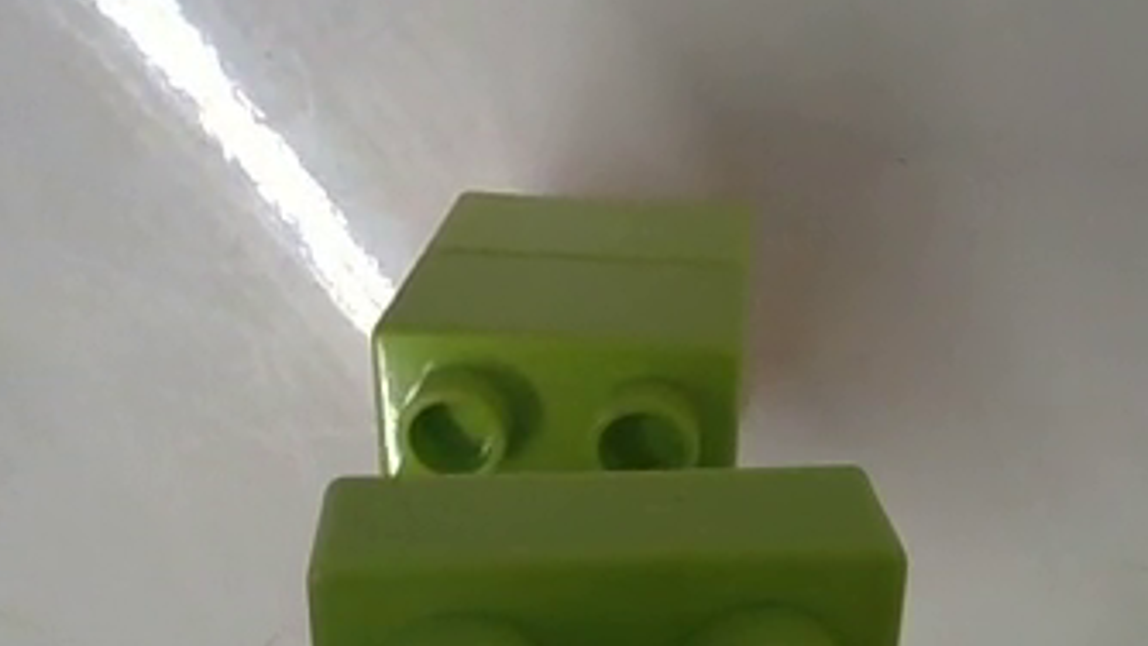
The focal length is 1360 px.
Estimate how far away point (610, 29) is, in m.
0.178
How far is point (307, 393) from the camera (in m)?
0.206
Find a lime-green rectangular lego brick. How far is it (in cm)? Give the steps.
Location: (520, 359)
Edge pixels: (376, 362), (740, 362)
Apparent size = 740 - 376 = 364 px
Physical size ≈ 3.0 cm
Depth = focal length · physical size / apparent size = 1360 · 3.0 / 364 = 11.2 cm
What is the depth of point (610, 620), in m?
0.076
